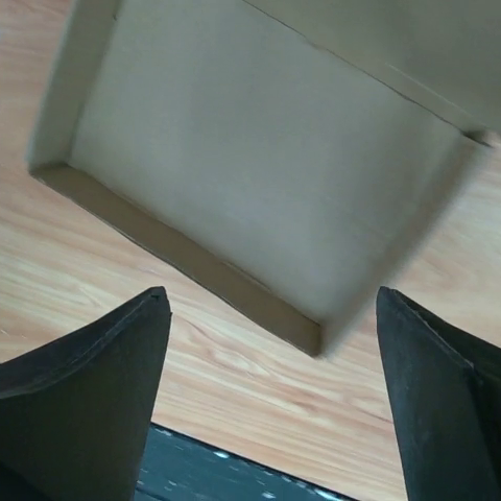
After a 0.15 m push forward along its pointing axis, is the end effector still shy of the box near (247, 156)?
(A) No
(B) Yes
(A) No
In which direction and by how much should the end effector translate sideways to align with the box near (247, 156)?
Left: 0.008 m
